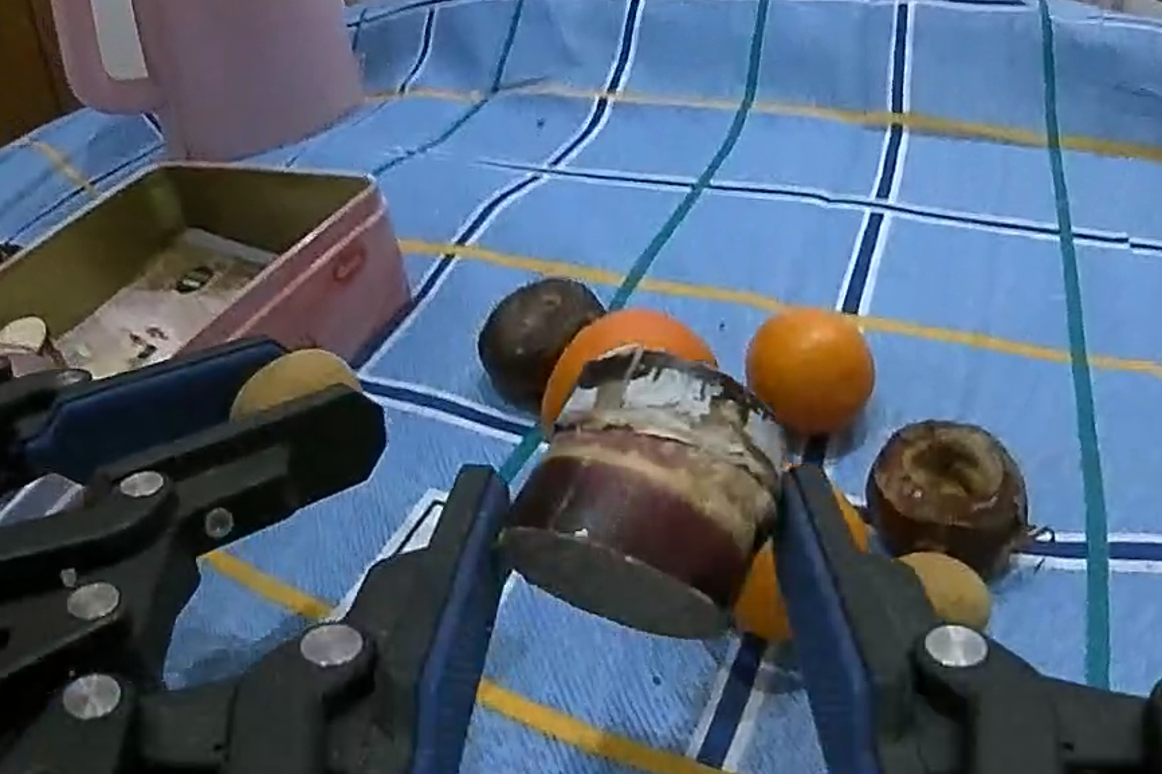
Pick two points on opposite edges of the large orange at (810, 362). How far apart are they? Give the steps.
Actual span ≈ 3.5 cm
Edge pixels: (769, 318), (857, 414)
Apparent span = √((857 − 769)² + (414 − 318)²) = 130 px
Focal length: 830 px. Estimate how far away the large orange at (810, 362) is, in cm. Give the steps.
Depth = focal length × actual span ÷ apparent span = 830 × 3.5 ÷ 130 = 22.3 cm
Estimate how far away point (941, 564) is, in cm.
15.5
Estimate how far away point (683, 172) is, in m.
0.366
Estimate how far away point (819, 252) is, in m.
0.296
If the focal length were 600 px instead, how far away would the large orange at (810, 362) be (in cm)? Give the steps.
Depth = focal length × actual span ÷ apparent span = 600 × 3.5 ÷ 130 = 16.2 cm
